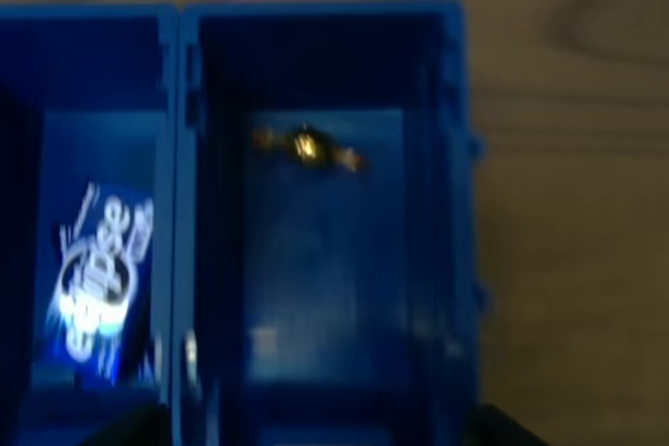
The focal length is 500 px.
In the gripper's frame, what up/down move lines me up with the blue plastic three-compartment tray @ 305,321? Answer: 70mm down
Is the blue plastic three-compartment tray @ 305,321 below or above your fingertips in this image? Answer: Above
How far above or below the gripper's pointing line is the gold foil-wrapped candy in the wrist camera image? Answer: 4mm up
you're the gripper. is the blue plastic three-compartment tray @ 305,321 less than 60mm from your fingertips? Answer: No
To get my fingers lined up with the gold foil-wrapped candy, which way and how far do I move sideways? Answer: 12mm to the left
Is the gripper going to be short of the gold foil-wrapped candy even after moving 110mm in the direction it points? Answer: Yes
